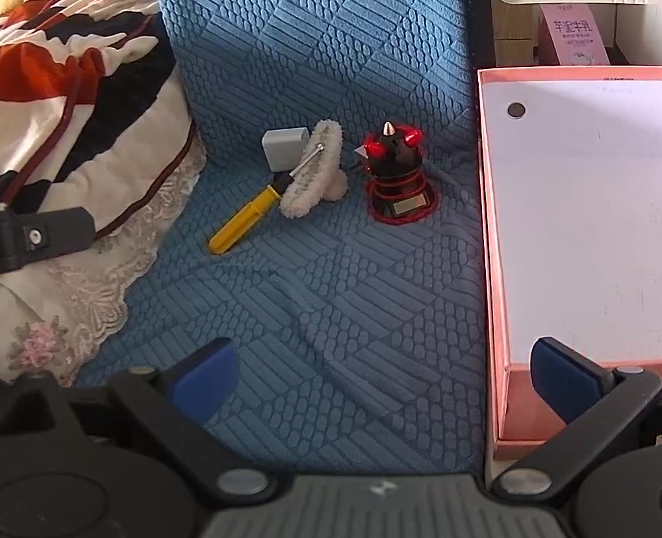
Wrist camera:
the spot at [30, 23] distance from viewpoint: 82.5 cm
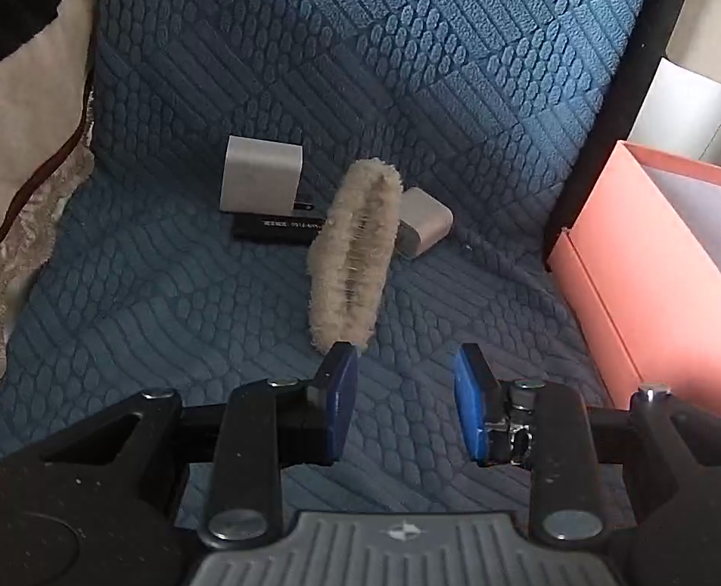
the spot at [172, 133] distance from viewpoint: 36.2 cm
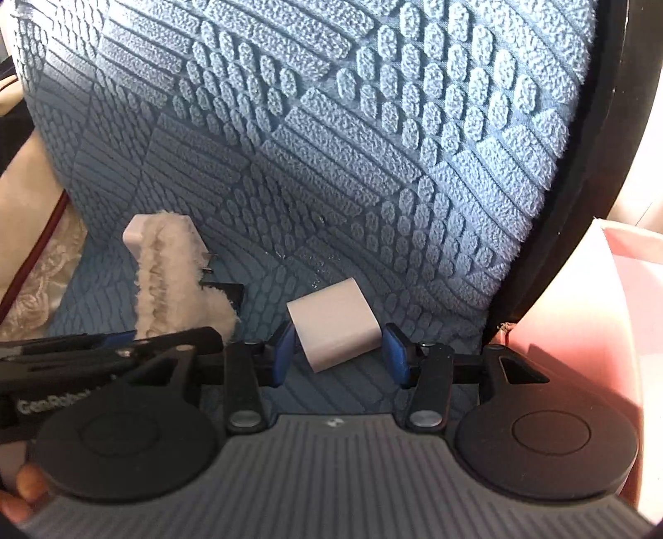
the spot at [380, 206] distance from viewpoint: 14.7 cm
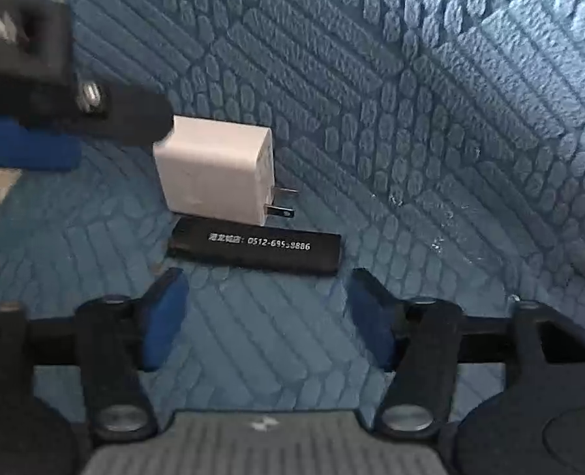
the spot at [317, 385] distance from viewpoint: 19.4 cm
